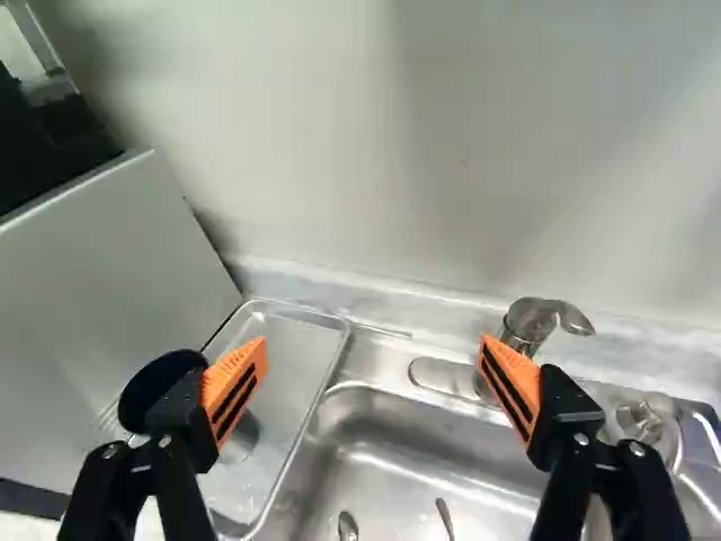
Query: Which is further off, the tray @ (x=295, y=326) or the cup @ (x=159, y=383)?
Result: the tray
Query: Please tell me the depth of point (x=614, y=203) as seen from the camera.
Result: 29.1 cm
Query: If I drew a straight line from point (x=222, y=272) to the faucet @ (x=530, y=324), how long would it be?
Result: 47.9 cm
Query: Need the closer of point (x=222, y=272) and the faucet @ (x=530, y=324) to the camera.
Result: the faucet @ (x=530, y=324)
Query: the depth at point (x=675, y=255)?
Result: 30.8 cm
